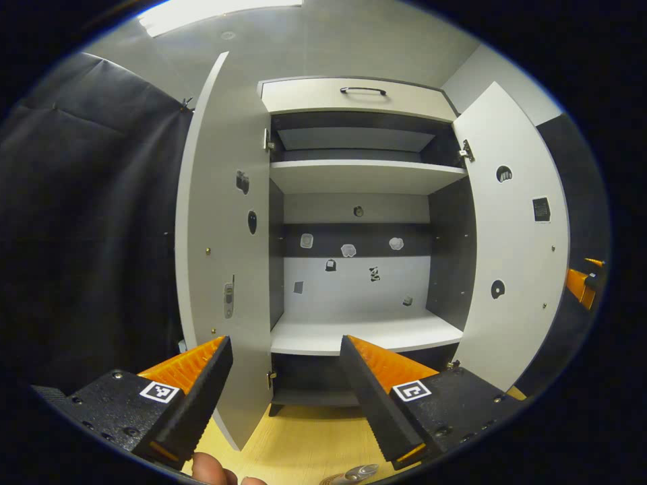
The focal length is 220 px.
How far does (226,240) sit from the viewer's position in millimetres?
231

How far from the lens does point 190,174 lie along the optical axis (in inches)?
6.19

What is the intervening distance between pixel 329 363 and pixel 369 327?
20.5 cm

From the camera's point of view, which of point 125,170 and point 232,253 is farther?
point 125,170

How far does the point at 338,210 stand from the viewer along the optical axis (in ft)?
2.204

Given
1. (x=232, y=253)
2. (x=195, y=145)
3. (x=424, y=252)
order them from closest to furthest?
(x=195, y=145)
(x=232, y=253)
(x=424, y=252)

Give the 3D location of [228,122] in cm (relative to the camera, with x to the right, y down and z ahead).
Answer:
(-11.6, -18.1, 22.2)

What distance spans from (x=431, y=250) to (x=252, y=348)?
61.5cm

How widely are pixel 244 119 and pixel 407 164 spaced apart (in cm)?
35.2

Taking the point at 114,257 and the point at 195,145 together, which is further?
the point at 114,257

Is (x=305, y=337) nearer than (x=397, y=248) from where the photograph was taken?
Yes

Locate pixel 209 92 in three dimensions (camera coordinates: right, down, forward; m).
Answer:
(-0.119, -0.199, 0.163)

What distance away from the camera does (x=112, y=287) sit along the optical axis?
1.196 feet

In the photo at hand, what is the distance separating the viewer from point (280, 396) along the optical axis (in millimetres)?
396

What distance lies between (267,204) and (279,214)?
192 millimetres

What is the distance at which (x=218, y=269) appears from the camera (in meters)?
0.211

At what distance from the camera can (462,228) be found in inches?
18.37

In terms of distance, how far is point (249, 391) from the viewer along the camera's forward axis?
0.831ft

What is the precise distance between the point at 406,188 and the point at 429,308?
43.3 cm

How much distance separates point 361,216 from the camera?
67.0 centimetres

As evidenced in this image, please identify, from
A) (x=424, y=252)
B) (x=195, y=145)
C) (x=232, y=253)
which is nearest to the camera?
(x=195, y=145)

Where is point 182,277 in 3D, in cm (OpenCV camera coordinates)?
(-12.0, 3.5, 15.5)

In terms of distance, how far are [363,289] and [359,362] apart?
576mm
